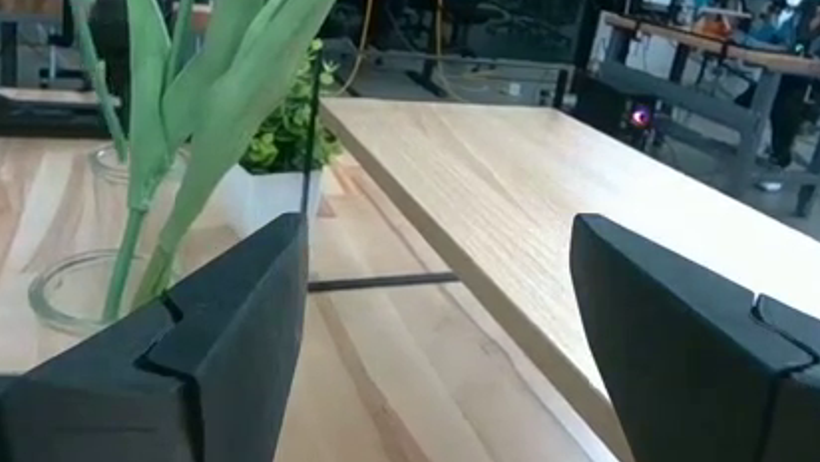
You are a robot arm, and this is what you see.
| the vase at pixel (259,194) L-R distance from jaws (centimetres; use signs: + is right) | -11.6 |
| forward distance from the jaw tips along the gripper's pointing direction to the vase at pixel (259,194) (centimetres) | 36.0 |
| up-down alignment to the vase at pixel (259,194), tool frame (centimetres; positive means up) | -16.2 |
